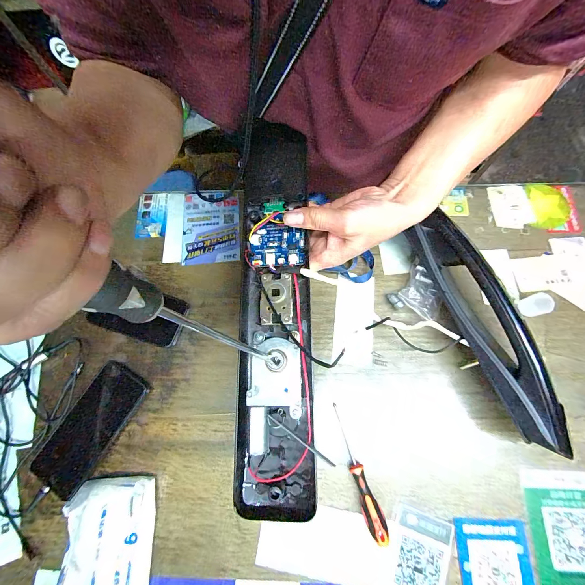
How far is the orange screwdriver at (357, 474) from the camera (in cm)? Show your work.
Opposite edges: (334, 402), (383, 547)
Actual size across the line of sight ≈ 19.2 cm
Size in pixels = sqrt((383 - 334)^2 + (547 - 402)^2) = 153 px
Focal length ≈ 280 px
Depth = focal length * actual size / size in pixels = 280 * 19.2 / 153 = 35.1 cm
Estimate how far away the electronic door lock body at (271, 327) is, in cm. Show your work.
Opposite edges: (276, 124), (273, 520)
Actual size across the line of sight ≈ 40.5 cm
Size in pixels = sqrt((276 - 273)^2 + (520 - 124)^2) = 396 px
Depth = focal length * actual size / size in pixels = 280 * 40.5 / 396 = 28.6 cm
